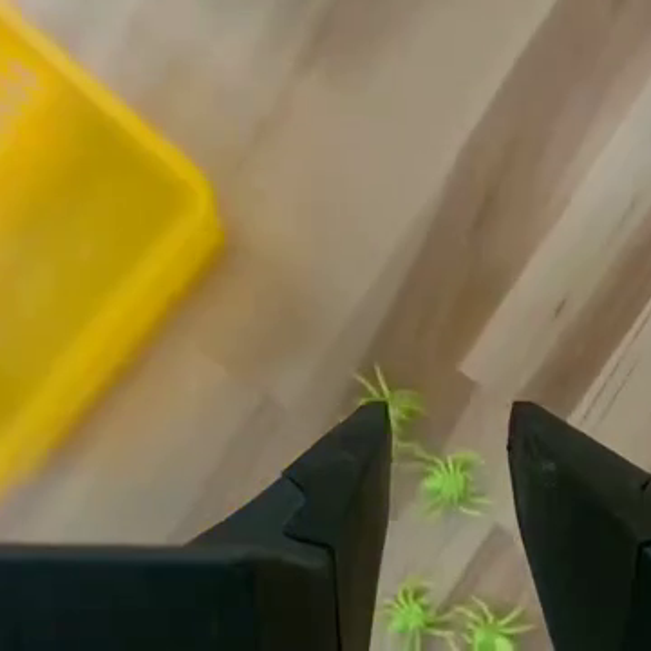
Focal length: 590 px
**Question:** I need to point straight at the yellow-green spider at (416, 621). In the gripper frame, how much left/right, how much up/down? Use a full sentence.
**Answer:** The sideways and vertical offset from the gripper's axis to the yellow-green spider at (416, 621) is 0.2 inches to the left and 5.0 inches down.

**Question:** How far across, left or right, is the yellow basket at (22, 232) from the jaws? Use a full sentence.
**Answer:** The arm's lateral step to align the jaws with the yellow basket at (22, 232) is 6.3 inches to the left.

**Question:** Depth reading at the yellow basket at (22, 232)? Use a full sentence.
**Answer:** Measured from the camera, the yellow basket at (22, 232) is 8.9 inches away.

